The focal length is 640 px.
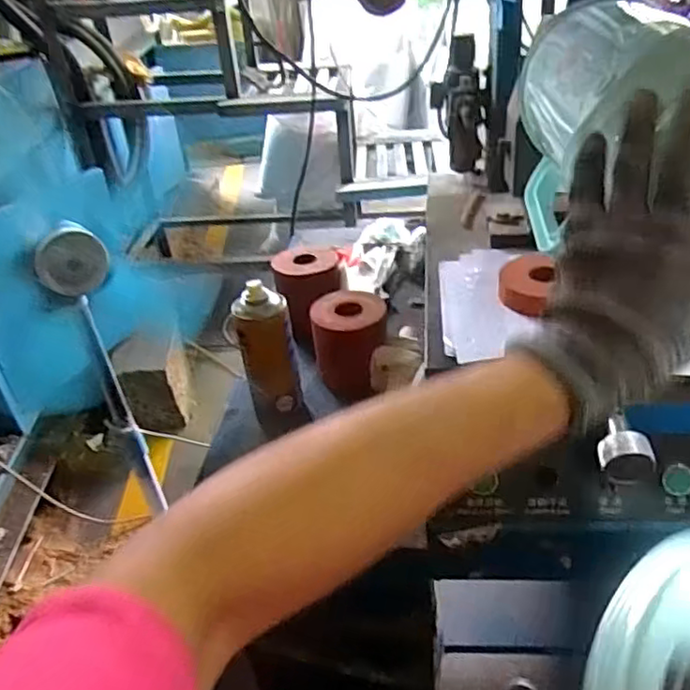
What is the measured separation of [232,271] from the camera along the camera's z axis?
2576 millimetres

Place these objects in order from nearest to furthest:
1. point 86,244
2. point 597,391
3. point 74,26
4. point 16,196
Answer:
point 597,391 < point 86,244 < point 16,196 < point 74,26

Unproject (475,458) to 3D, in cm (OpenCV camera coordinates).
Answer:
(6.5, 5.7, 31.1)

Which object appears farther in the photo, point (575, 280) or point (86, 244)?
point (86, 244)

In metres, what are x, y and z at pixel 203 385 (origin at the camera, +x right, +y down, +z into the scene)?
(-0.458, 0.137, 2.124)

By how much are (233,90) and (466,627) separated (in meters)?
1.530

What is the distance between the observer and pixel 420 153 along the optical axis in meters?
2.158

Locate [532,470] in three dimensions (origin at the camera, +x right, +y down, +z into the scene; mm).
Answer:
(180, 120, 595)

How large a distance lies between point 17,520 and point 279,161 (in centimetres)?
154.5

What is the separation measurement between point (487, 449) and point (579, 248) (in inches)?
4.75

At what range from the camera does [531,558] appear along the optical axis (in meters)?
0.625

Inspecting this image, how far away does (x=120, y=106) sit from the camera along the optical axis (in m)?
2.155

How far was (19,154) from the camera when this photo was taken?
1467 millimetres

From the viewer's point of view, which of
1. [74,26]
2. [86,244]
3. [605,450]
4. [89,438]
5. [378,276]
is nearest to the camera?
[605,450]

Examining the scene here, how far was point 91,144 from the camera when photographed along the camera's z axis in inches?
81.76

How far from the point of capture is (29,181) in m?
1.486

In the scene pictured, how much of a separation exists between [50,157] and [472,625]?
4.860 feet

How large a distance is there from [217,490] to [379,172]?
6.180 ft

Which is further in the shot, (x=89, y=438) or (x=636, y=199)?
(x=89, y=438)

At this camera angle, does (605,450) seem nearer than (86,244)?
Yes

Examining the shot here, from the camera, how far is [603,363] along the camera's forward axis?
320mm

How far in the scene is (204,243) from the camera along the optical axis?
283.9 centimetres

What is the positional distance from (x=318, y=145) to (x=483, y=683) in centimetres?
170.9
